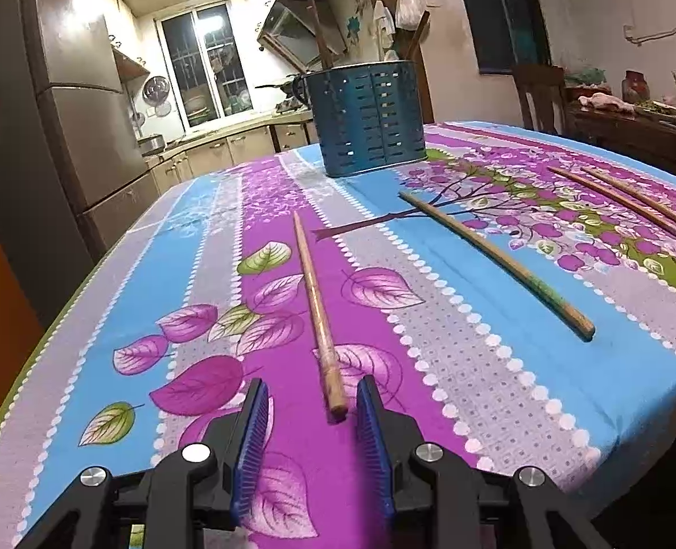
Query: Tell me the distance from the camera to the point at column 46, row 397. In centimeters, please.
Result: 15.7
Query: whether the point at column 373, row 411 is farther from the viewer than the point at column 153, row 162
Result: no
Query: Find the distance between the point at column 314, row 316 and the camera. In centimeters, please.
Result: 18.3
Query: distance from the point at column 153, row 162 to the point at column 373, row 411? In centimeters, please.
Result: 196.5
